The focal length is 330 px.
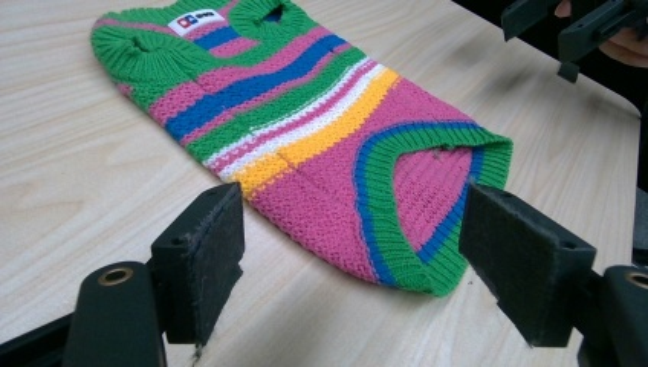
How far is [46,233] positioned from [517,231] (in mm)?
167

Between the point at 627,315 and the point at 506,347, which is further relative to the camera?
the point at 506,347

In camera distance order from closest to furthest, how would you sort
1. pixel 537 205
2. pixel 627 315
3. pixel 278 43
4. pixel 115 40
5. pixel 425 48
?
pixel 627 315
pixel 115 40
pixel 537 205
pixel 278 43
pixel 425 48

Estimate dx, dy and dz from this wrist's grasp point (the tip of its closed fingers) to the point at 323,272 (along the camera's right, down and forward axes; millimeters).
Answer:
(-10, 34, 39)

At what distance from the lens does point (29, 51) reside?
189mm

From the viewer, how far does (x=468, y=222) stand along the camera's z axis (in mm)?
96

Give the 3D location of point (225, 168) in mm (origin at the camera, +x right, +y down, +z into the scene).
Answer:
(-49, -7, 165)

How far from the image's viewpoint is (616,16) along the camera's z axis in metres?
0.221

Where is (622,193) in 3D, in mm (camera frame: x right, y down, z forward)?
(228, 7, 251)

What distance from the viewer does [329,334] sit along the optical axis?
13.7 centimetres

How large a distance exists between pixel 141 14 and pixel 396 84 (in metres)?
0.184

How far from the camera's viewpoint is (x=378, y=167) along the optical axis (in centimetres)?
19.1

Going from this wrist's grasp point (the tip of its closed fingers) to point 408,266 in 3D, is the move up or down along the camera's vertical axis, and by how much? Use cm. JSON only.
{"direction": "down", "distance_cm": 3.1}

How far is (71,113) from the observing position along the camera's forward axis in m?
0.170

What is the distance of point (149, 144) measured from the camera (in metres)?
0.171

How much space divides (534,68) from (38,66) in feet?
1.391

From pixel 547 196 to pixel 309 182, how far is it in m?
0.172

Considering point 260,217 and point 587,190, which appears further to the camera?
point 587,190

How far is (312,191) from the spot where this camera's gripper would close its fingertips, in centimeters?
5.6

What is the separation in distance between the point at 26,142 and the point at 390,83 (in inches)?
8.56

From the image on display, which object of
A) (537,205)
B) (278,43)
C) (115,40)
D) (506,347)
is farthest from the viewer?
(278,43)

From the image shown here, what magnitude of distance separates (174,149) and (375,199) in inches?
4.26

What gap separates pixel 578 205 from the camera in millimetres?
230

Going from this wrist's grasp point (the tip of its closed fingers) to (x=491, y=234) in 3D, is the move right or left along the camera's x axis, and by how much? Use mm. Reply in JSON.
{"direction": "right", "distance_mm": 34}

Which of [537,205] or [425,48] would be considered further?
[425,48]

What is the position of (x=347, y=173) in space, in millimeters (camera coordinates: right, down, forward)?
(13, -6, 183)

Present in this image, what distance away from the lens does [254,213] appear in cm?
16.2
